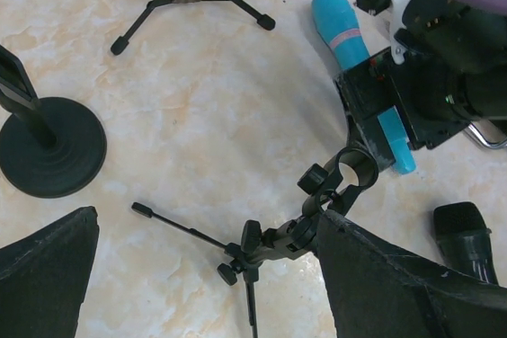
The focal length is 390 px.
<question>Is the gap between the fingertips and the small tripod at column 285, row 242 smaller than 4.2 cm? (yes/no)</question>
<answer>no</answer>
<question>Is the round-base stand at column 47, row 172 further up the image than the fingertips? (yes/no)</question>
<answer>yes</answer>
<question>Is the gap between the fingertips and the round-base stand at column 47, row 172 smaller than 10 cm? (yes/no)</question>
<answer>no</answer>
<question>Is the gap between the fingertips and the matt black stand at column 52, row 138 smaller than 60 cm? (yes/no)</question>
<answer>yes</answer>
